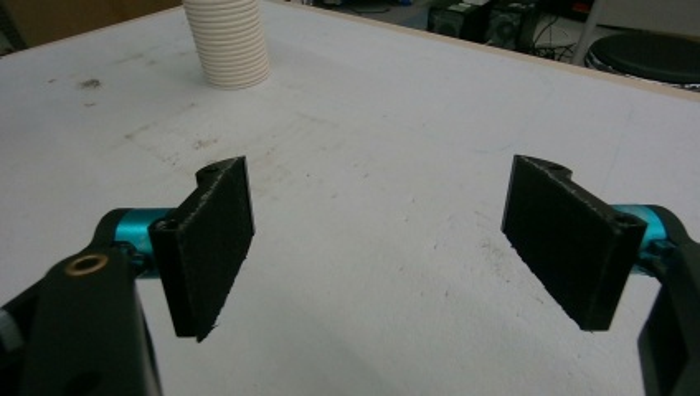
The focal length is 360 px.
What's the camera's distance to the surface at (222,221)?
4 inches.
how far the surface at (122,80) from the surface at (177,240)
17 inches.
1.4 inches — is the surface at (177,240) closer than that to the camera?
No.
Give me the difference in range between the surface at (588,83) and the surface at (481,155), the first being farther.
3 inches.
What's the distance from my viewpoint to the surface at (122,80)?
16 inches.
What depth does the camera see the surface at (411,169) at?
11 inches.
